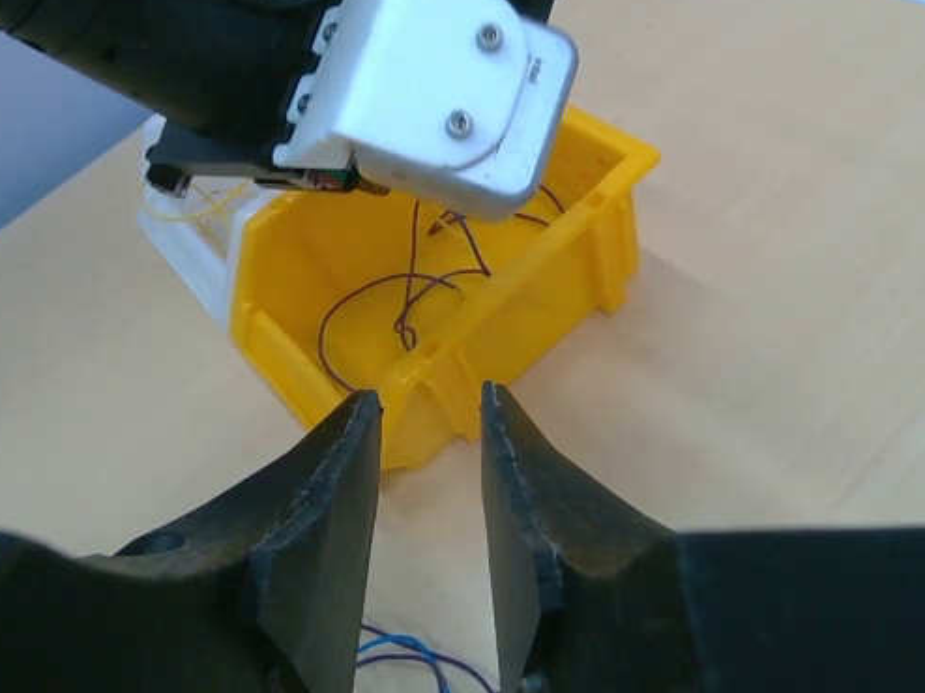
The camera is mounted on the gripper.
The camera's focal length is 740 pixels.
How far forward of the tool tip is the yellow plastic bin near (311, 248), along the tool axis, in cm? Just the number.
16.4
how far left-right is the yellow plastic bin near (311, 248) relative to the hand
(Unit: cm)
6.1 left
